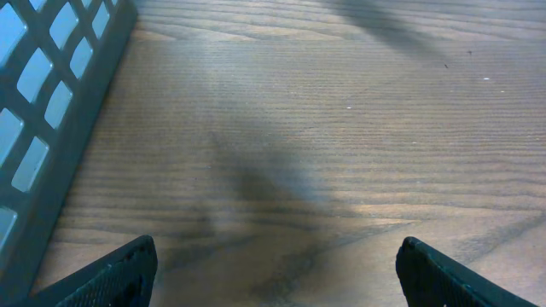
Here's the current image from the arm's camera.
So how far away from us is the large grey plastic basket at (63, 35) in this picture? A rough figure will do.
146 millimetres
In this picture, the large grey plastic basket is left of the gripper or right?
Left
